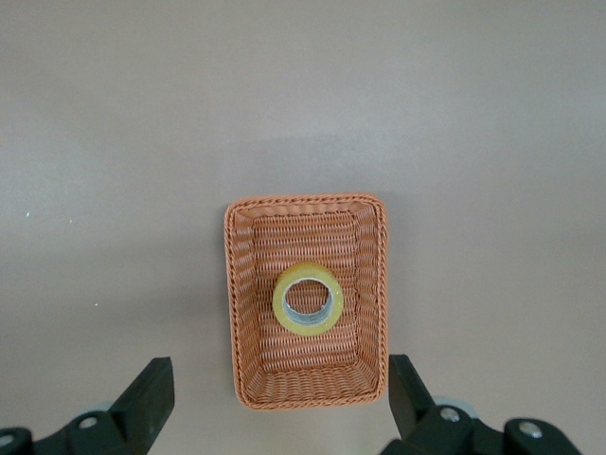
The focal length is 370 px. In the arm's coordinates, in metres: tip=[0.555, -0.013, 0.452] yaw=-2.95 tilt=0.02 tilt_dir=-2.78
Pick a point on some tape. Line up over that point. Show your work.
Tape: at (316, 322)
Spot straight below the gripper: (291, 234)
Gap right in the picture ≈ 0.039 m
Gap up in the picture ≈ -0.139 m
Picture right, in the arm's axes = (cos(yaw), sin(yaw)) = (cos(-2.95), sin(-2.95)) = (-0.982, -0.190)
Picture up, in the arm's axes = (-sin(yaw), cos(yaw)) = (0.190, -0.982)
Move = gap right × picture right + gap up × picture up = 0.039 × (-0.982, -0.190) + (-0.139) × (0.190, -0.982) = (-0.065, 0.129) m
New position = tip + move = (0.555, -0.013) + (-0.065, 0.129) = (0.490, 0.116) m
Length of the move = √((-0.065)² + 0.129²) = 0.144 m
Lined up before the move (within 0.02 m)? 0.144 ≥ 0.02, so no
